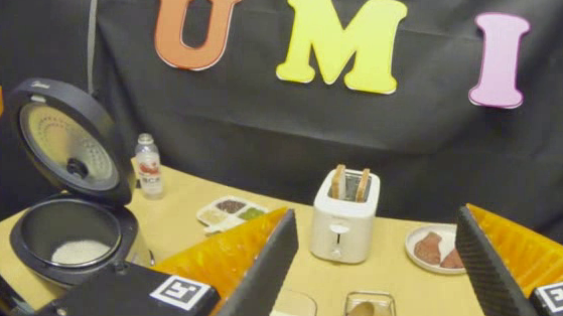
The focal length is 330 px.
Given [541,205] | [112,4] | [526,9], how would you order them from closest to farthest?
1. [526,9]
2. [541,205]
3. [112,4]

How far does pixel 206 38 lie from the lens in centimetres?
94.3

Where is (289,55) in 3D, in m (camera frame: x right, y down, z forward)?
(0.016, -0.335, 0.915)

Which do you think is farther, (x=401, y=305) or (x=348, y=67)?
(x=348, y=67)

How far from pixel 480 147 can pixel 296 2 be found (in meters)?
0.733

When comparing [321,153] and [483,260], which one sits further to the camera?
[321,153]

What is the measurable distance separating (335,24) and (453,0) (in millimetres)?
358

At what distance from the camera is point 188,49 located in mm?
964

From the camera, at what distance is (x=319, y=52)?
35.09 inches

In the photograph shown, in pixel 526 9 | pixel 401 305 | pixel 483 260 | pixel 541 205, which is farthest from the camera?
pixel 541 205

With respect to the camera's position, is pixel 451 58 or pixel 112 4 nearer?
pixel 451 58

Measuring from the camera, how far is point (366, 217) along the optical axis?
2.017 ft

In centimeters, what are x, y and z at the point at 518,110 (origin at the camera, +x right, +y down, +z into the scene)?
(65.8, -12.7, 73.2)

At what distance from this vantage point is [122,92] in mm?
1096

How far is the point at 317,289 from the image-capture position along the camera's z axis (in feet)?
1.933

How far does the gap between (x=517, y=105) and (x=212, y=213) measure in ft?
2.944

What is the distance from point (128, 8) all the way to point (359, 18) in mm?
823

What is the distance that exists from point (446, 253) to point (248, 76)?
2.517 ft

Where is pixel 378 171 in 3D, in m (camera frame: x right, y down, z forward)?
(0.279, 0.050, 0.929)

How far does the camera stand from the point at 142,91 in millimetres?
1053

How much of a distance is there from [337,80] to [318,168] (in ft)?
1.001

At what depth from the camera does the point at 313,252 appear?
68.2 cm

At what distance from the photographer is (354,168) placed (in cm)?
94.9
